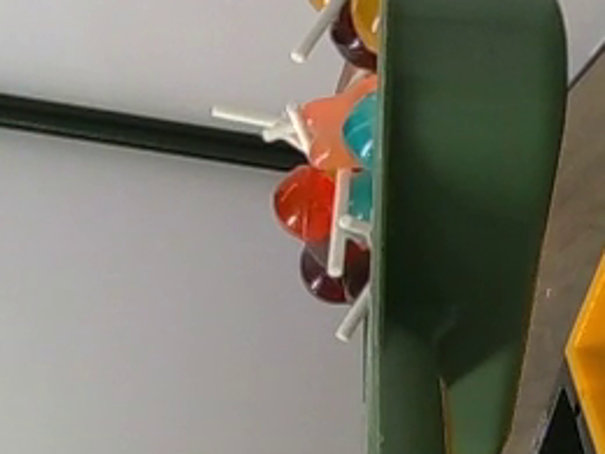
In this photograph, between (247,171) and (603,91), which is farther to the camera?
(247,171)

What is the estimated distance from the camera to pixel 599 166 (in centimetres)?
64.1

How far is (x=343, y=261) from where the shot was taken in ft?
0.542

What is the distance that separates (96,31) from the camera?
32.18 inches

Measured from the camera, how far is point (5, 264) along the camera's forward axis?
96.3 cm

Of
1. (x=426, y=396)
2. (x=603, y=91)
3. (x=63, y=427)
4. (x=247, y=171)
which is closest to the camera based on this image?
(x=426, y=396)

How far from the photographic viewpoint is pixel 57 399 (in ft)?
3.039

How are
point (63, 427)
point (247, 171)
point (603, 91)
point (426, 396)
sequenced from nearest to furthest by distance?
point (426, 396) → point (603, 91) → point (63, 427) → point (247, 171)

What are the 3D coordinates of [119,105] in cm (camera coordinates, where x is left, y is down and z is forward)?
(18.6, -12.5, 96.4)

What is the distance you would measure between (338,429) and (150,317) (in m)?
0.225

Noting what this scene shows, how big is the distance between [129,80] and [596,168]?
1.547ft

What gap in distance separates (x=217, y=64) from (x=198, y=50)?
26mm

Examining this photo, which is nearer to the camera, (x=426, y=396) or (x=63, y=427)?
(x=426, y=396)

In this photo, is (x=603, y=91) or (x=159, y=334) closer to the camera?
(x=603, y=91)

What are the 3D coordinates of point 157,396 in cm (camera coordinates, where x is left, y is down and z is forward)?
(14.3, 17.0, 93.4)

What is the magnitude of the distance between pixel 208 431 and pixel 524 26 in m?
0.861

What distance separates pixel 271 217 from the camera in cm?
100.0

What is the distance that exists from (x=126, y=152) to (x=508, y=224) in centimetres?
92.4

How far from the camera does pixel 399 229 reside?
0.112 m

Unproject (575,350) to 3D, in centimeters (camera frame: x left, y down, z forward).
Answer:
(-12.7, 5.7, 41.1)

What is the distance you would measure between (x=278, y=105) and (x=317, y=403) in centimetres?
30.7

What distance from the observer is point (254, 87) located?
2.881 feet

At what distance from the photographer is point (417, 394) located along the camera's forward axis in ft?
0.328
